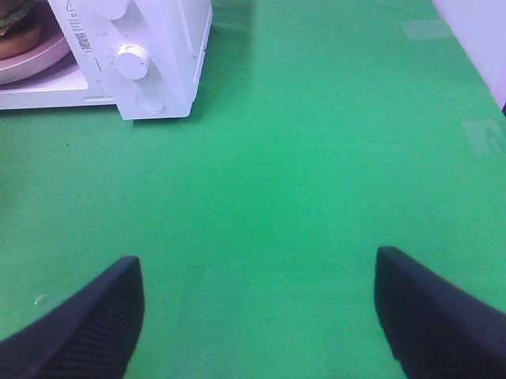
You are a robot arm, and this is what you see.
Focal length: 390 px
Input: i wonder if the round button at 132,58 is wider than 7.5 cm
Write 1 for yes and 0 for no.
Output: 0
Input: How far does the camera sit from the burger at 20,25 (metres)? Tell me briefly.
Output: The burger at 20,25 is at a depth of 0.545 m.
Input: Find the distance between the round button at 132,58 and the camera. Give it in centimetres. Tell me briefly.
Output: In camera coordinates, the round button at 132,58 has a depth of 43.9 cm.
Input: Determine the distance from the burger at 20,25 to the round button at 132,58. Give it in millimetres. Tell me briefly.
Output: The distance of the burger at 20,25 from the round button at 132,58 is about 226 mm.
